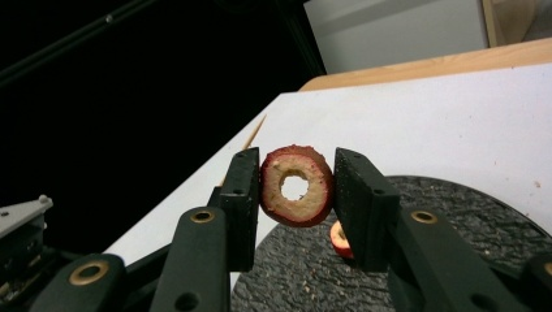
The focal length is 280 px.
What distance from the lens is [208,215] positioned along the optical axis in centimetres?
7.2

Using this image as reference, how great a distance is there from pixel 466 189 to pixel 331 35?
160.4cm

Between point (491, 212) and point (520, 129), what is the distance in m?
0.108

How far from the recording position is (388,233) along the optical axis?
7.3 centimetres

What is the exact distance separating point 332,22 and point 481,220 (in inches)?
62.86

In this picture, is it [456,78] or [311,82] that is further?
[311,82]

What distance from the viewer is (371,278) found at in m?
0.191

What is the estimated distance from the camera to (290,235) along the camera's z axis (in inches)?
9.82

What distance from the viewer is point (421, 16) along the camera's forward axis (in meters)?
1.277

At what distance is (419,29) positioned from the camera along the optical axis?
1.315m

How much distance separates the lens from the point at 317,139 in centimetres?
39.7

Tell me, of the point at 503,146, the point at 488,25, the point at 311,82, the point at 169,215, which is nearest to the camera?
the point at 503,146

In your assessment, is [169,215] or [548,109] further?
[169,215]

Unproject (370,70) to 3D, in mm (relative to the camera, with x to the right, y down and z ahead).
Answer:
(175, -156, 518)

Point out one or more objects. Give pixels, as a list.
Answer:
- cored red fruit ring (296, 186)

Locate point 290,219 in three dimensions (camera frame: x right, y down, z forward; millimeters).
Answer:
(6, 23, 101)

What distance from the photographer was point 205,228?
0.066 meters

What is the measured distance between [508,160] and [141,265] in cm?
26.0
